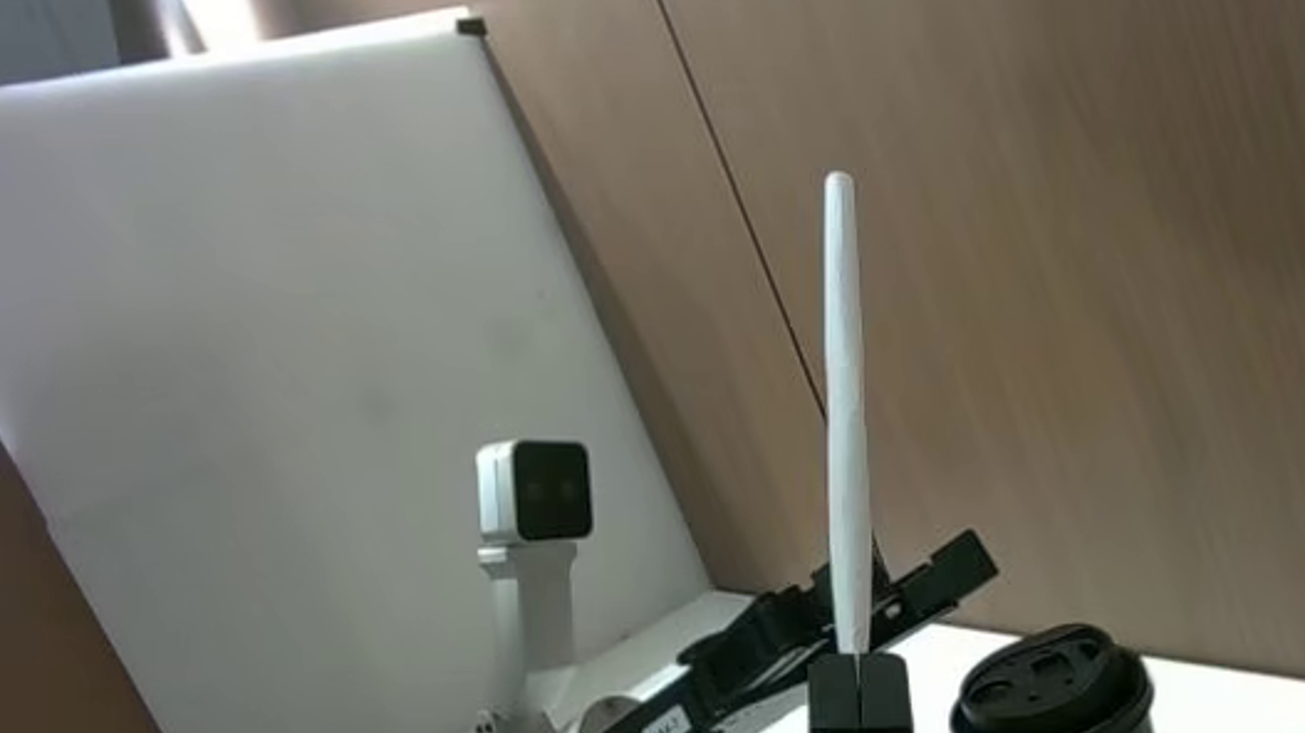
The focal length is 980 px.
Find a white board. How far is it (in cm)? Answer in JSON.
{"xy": [290, 286], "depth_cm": 89.1}
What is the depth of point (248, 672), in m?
0.875
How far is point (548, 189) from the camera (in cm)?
103.9
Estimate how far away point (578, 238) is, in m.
1.035
